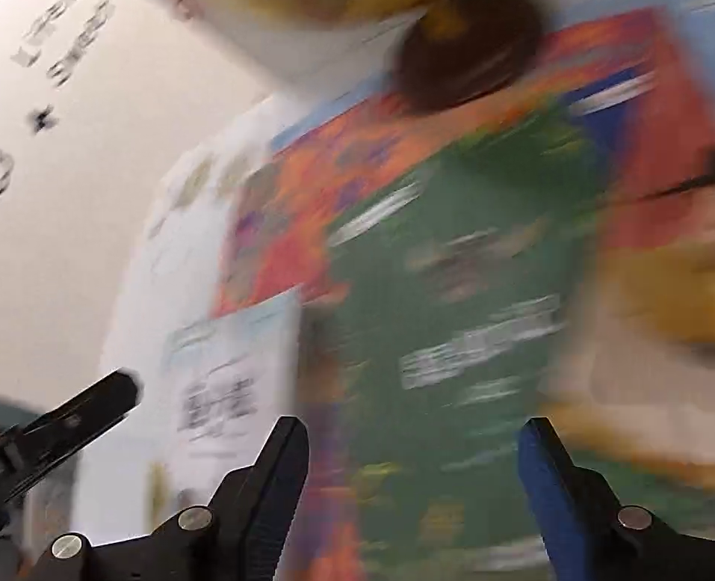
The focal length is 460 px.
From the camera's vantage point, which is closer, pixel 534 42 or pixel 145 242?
pixel 534 42

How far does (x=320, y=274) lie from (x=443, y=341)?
0.107 meters

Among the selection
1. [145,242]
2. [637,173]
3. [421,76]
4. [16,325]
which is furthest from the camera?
[16,325]

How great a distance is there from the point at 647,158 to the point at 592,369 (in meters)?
0.093

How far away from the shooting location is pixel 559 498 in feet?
0.253

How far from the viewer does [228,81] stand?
1781 millimetres

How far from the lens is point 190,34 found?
64.80 inches

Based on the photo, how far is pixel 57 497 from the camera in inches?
48.57

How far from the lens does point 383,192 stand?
0.273 meters

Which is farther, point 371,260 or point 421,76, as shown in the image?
point 421,76

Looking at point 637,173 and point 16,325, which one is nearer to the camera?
point 637,173

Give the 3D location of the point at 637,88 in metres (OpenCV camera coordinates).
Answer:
(0.131, -0.099, 0.175)

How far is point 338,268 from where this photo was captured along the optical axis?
0.274 m

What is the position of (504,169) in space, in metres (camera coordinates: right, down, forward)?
(0.072, -0.061, 0.216)

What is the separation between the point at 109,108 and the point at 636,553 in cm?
177.2

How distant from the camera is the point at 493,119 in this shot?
0.776 feet

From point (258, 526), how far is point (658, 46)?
255mm

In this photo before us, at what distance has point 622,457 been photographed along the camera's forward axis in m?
0.123

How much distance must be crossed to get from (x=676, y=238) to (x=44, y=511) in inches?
70.37

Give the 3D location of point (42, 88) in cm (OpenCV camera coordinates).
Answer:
(-109.6, -69.1, 119.5)

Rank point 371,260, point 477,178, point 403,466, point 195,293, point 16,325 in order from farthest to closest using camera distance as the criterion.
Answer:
point 16,325, point 195,293, point 371,260, point 477,178, point 403,466

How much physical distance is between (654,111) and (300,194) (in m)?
0.250

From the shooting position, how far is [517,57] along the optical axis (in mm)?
255
